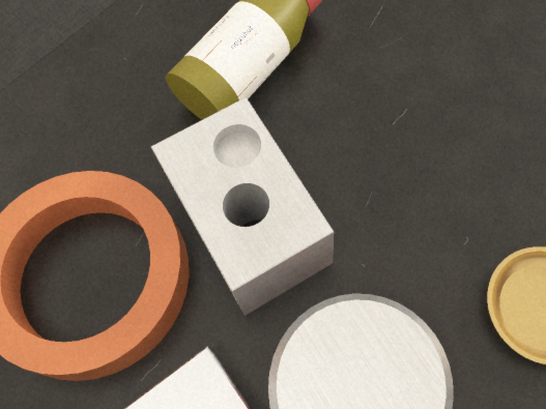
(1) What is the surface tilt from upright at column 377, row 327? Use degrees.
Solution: 90
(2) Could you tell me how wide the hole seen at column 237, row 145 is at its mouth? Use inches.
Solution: 1.0
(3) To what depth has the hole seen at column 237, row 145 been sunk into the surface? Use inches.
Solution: 0.4
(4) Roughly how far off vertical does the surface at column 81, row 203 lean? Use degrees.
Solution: 0
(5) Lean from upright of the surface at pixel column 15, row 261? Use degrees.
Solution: 0
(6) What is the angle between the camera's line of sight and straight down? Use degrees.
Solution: 22
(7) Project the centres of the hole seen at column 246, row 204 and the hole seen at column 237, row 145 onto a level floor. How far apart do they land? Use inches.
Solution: 1.3
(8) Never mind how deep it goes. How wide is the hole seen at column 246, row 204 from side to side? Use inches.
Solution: 0.9
